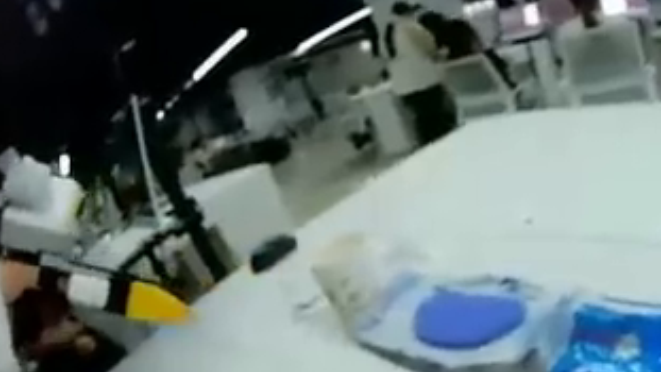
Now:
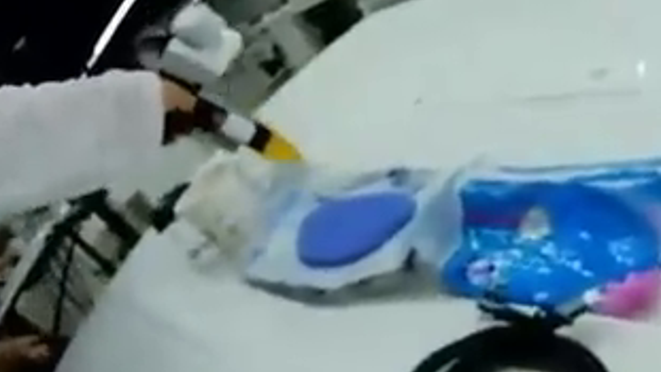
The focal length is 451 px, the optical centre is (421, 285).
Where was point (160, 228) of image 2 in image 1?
[257, 270]
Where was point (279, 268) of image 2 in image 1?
[395, 339]
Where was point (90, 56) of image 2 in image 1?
[189, 78]
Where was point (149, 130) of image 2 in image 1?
moved
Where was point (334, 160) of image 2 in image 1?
[446, 255]
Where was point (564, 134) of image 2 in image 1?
[654, 276]
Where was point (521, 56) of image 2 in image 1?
[622, 196]
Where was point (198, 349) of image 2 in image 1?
out of view
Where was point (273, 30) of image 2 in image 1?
[368, 104]
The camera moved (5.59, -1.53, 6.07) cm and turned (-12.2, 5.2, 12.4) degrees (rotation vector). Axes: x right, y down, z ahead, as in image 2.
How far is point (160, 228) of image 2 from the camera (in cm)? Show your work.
Same point in image 1: (257, 270)
Lens distortion: too large to triangulate
Depth ≈ 63.9 cm
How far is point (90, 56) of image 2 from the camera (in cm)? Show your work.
Same point in image 1: (189, 78)
Lens distortion: too large to triangulate
Depth ≈ 354.2 cm
